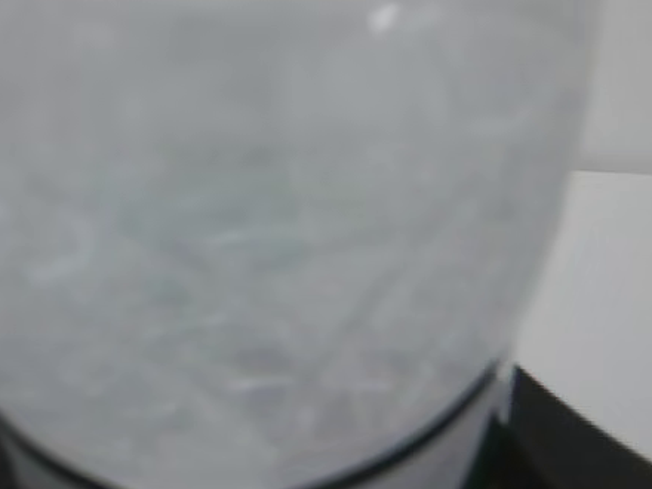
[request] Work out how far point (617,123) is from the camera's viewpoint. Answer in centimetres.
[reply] 43.7 centimetres
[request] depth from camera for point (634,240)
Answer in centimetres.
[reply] 40.9 centimetres
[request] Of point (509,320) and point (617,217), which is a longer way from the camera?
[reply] point (617,217)
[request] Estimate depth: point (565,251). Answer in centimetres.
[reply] 39.8 centimetres
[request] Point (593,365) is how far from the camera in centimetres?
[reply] 33.8 centimetres
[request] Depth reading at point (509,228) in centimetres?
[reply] 39.4 centimetres
